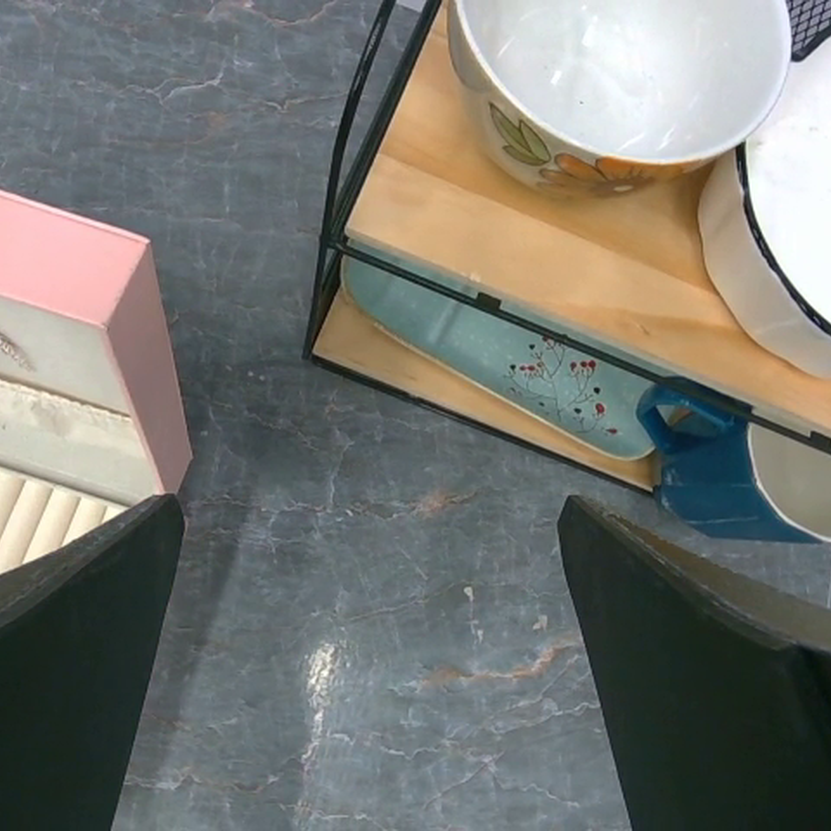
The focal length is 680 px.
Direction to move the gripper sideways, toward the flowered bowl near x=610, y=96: right.
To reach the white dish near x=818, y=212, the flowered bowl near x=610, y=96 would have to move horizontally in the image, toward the right.
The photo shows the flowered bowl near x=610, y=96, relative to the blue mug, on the left.
